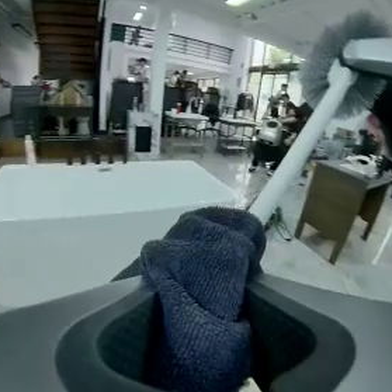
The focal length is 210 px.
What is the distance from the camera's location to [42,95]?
263.9 cm

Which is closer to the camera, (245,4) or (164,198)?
(164,198)

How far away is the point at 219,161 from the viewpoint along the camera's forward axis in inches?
150.18

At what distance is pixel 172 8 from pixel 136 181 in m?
3.361

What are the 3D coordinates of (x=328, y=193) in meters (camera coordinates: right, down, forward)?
(1.083, 0.000, 1.572)

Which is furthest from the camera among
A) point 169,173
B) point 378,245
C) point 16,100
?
point 16,100

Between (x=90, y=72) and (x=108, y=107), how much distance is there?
122.5 cm

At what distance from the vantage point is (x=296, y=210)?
2448 millimetres

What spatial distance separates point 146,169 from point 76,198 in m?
0.600

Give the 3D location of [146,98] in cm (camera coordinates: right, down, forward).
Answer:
(-90.4, -172.9, 351.5)

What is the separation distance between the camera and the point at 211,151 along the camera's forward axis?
4315mm

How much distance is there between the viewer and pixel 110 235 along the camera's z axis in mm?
1028

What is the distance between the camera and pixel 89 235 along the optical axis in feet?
3.218

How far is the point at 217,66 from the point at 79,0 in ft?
11.429

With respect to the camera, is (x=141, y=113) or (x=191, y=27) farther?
(x=191, y=27)

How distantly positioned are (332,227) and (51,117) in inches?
153.98

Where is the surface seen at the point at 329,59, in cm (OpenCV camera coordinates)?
(12.5, -12.4, 15.1)

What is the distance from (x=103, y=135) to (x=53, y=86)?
4.520ft

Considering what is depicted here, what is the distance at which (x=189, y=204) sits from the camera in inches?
45.19

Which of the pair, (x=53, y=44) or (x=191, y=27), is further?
(x=191, y=27)

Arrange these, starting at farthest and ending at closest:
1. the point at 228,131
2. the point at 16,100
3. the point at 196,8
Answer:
the point at 228,131, the point at 196,8, the point at 16,100

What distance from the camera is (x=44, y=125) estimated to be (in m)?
2.836

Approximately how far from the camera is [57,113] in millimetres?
2670
